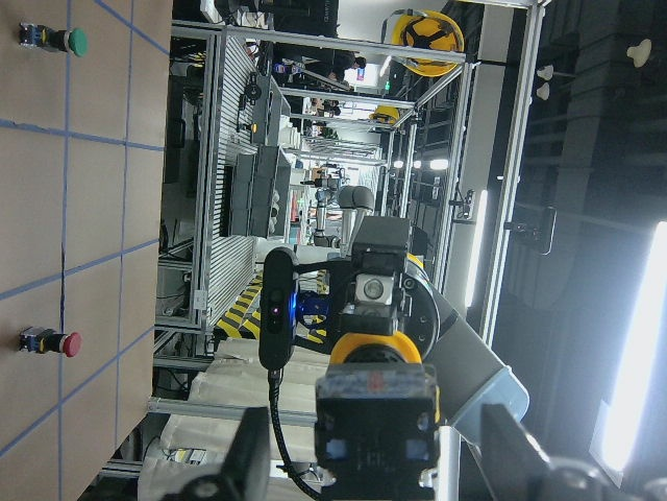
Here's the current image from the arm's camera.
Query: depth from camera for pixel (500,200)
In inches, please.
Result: 55.0 in
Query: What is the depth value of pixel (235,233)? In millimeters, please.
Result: 2104 mm
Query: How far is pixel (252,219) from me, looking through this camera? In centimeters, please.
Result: 211.1 cm
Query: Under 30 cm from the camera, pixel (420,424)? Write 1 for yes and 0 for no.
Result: 1
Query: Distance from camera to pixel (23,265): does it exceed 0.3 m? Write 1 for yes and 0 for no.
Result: 1
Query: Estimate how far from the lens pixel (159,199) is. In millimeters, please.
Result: 1272 mm
